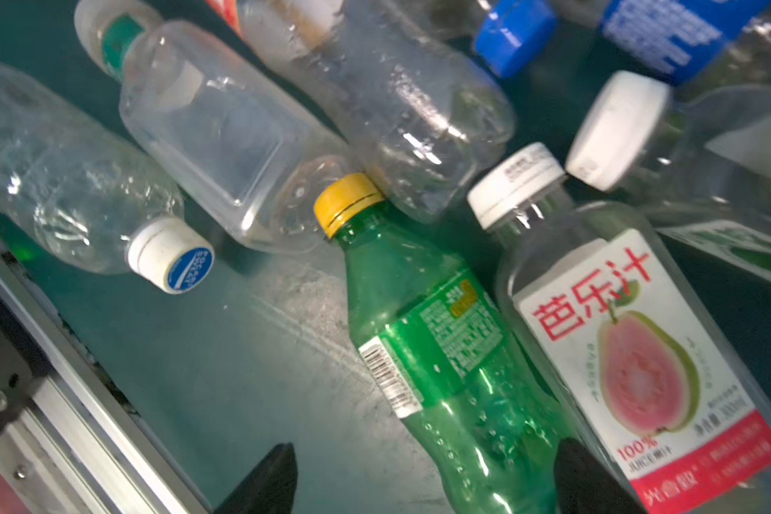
- If you extend the line from the green bottle at pixel (453, 362) through the guava-label bottle at pixel (630, 362) beyond the guava-label bottle at pixel (630, 362), does it keep heading right or left horizontally?
- right
- Asked to hand over the right-hand one of the two as seen in the picture, which would you give, the green bottle at pixel (453, 362) or the guava-label bottle at pixel (630, 362)?
- the guava-label bottle
